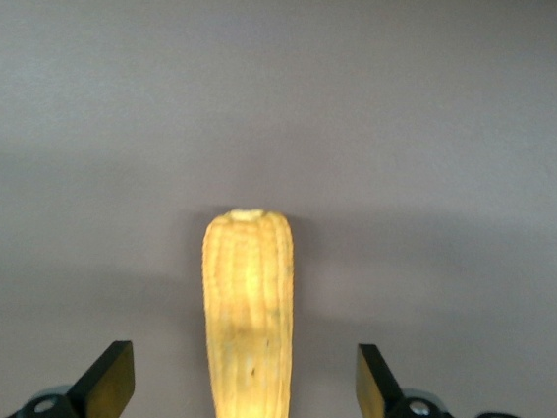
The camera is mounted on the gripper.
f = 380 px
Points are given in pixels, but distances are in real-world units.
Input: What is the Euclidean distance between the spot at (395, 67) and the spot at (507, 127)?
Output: approx 7.9 centimeters
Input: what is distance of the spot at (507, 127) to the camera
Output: 23.3 centimeters.
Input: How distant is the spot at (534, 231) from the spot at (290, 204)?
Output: It comes to 15.7 centimeters.
